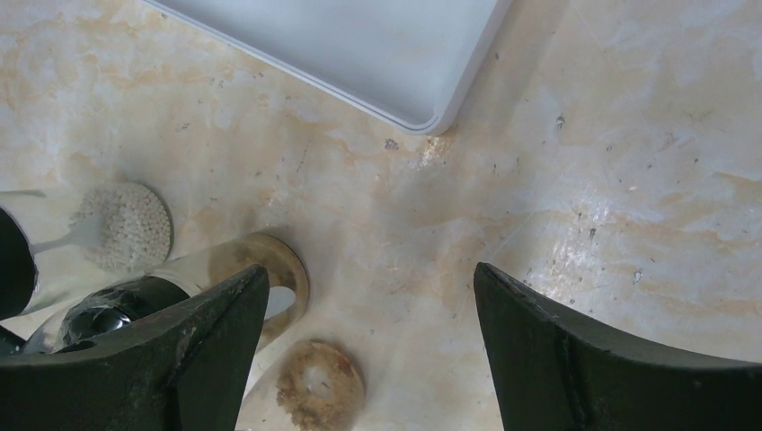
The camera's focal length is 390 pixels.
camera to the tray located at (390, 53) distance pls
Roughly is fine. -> 20 cm
